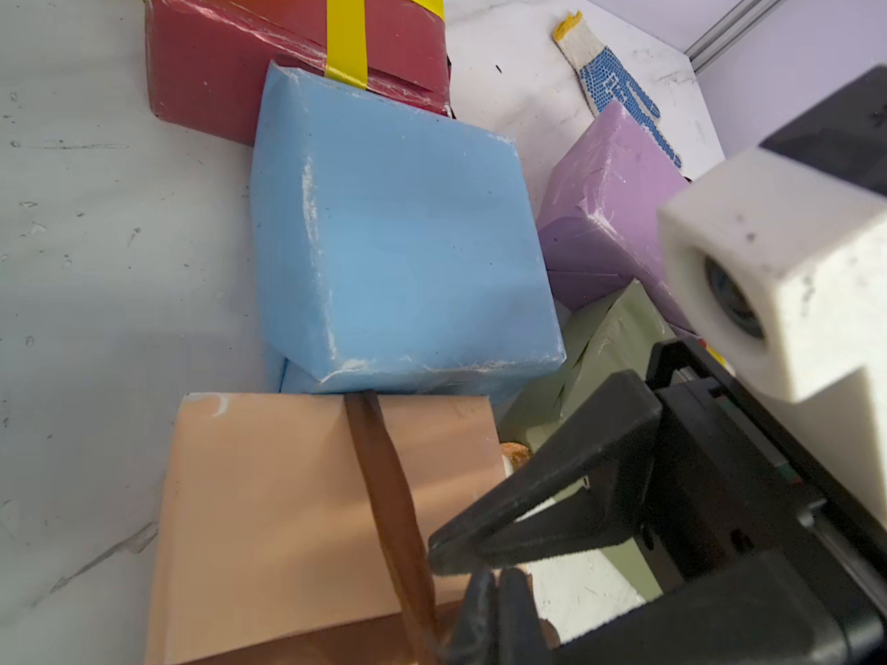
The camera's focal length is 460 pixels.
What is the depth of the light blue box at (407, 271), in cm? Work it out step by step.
True span ~ 13.2 cm
Endpoints: (402, 392), (414, 108)
Span in pixels = sqrt((414 - 402)**2 + (392 - 108)**2) = 284 px
Depth = focal length * true span / span in pixels = 460 * 13.2 / 284 = 21.4 cm
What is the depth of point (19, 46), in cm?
20.5
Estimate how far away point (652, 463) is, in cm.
14.8
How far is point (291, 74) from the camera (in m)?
0.195
